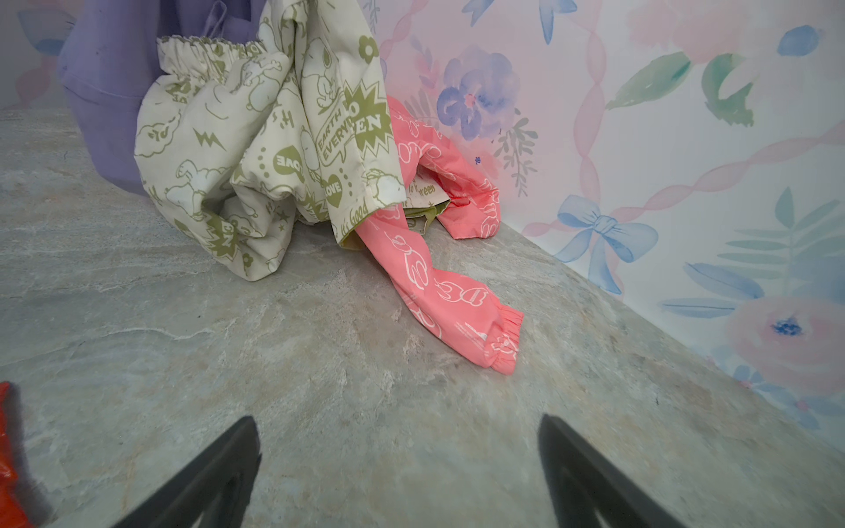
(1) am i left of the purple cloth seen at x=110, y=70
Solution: no
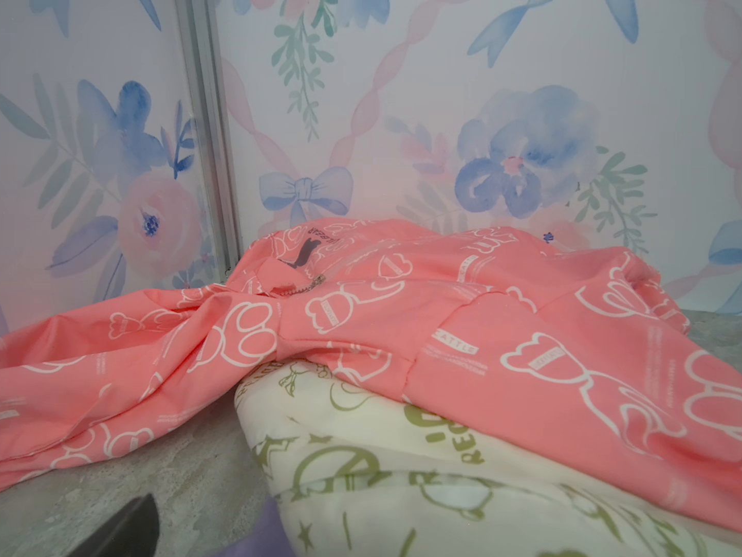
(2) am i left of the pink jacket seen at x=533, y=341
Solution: yes
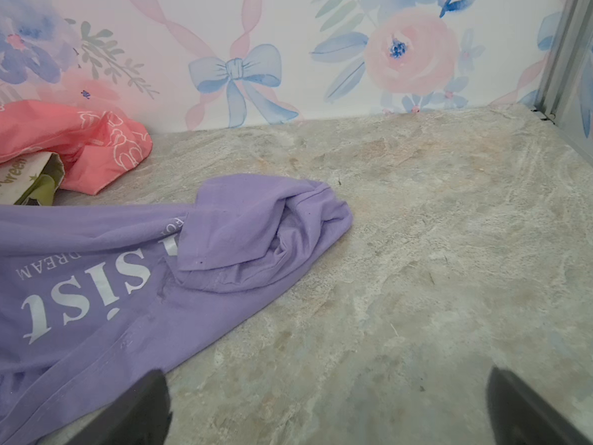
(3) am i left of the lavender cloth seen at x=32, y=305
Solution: no
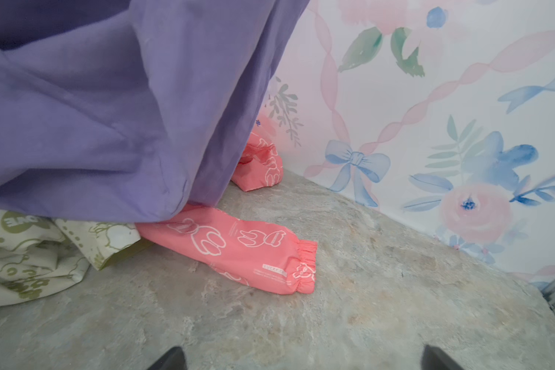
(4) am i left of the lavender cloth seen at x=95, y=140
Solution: no
